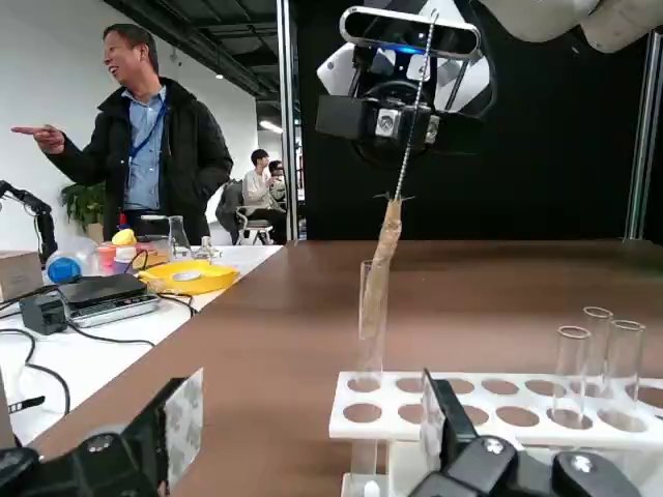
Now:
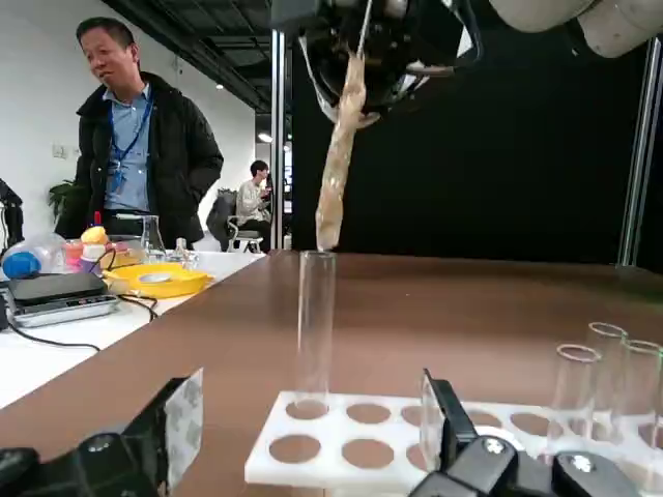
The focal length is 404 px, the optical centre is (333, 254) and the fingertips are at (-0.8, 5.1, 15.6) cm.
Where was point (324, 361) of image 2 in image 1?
[379, 347]
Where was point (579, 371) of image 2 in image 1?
[575, 345]
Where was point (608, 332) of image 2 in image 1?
[598, 314]
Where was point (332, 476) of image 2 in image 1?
[394, 430]
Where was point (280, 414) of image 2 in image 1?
[344, 389]
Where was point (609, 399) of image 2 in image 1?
[601, 365]
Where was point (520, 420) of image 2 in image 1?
[531, 385]
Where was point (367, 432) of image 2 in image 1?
[414, 398]
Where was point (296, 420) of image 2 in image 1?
[358, 393]
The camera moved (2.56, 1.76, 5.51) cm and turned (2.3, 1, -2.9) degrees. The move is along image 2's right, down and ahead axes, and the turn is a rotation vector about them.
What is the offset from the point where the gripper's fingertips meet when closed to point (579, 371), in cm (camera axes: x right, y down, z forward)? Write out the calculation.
In image 1: (575, 345)
Lens distortion: small
With the camera's turn undone = (575, 345) rotated by (-2.3, -1, 2.9) degrees = (563, 373)
Parallax in x = 563 - 579 = -16 px
Pixels from centre = 563 - 333 = 230 px
Depth = (focal length * move right - pixels from centre * move ahead) / parallax = (404 * 2.56 - 230 * 5.51) / (-16) = (1034.24 - 1267.3) / (-16) = -233.06 / (-16) = 14.6 cm
Right of the camera ≈ 9.1 cm
Down from the camera ≈ 4.3 cm
From the fingertips = (right, down, depth) - fingertips = (9.1, 4.3, 14.6) - (-0.8, 5.1, 15.6) = (9.9, -0.8, -1.0) cm
Between the fingers? no
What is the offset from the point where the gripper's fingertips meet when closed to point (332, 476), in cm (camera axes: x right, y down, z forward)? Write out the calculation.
In image 1: (394, 430)
Lens distortion: small
With the camera's turn undone = (394, 430) rotated by (-2.3, -1, 2.9) degrees = (378, 452)
Parallax in x = 378 - 332 = 46 px
Pixels from centre = 378 - 333 = 45 px
Depth = (focal length * move right - pixels from centre * move ahead) / parallax = (404 * 2.56 - 45 * 5.51) / 46 = (1034.24 - 247.95) / 46 = 786.29 / 46 = 17.1 cm
Right of the camera ≈ -0.1 cm
Down from the camera ≈ 9.6 cm
From the fingertips = (right, down, depth) - fingertips = (-0.1, 9.6, 17.1) - (-0.8, 5.1, 15.6) = (0.7, 4.5, 1.5) cm
Between the fingers? no
